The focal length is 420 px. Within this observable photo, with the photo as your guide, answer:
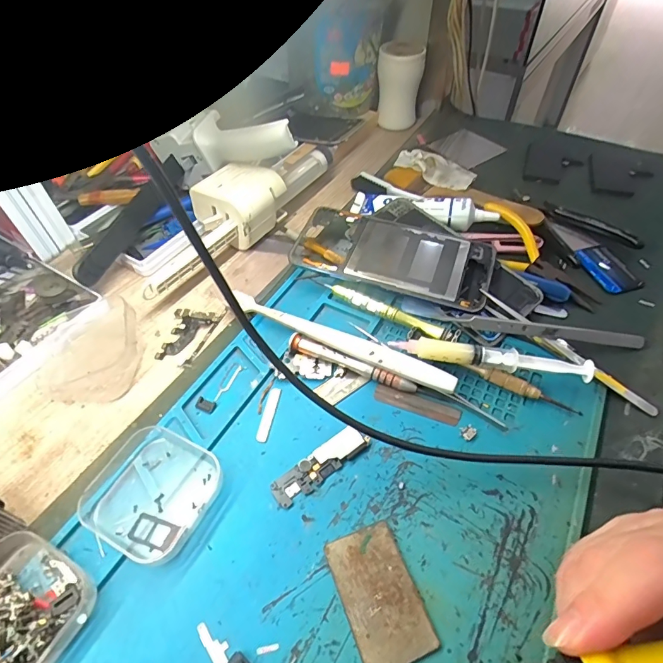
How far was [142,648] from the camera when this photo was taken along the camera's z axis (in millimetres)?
200

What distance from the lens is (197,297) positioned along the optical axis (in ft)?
1.160

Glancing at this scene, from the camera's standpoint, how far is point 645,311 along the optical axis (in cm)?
32.0

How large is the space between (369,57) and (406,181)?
15.9 centimetres

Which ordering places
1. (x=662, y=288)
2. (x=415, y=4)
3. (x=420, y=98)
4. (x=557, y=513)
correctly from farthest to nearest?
(x=420, y=98) → (x=415, y=4) → (x=662, y=288) → (x=557, y=513)

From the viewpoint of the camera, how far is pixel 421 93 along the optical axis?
1.726ft

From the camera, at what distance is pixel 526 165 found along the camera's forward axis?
0.461 meters

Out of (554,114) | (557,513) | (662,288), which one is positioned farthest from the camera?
(554,114)

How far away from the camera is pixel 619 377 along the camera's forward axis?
0.923ft

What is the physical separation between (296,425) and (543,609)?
0.162 meters

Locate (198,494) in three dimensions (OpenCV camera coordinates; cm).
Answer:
(-7.7, 9.4, 24.0)

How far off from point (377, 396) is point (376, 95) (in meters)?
0.403

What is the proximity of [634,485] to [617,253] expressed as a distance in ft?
0.689

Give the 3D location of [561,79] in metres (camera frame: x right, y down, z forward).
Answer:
(1.006, -1.102, 1.820)

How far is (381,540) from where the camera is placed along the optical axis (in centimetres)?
22.4

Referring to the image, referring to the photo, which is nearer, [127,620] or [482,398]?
[127,620]

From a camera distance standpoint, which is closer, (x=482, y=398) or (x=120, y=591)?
(x=120, y=591)

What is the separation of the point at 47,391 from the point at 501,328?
32.1 centimetres

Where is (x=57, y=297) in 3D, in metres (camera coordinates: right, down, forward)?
(-0.233, -0.029, 0.354)

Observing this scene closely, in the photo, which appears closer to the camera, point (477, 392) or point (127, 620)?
point (127, 620)

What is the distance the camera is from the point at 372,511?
0.237 metres

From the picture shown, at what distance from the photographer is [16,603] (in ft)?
0.641

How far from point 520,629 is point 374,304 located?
210mm
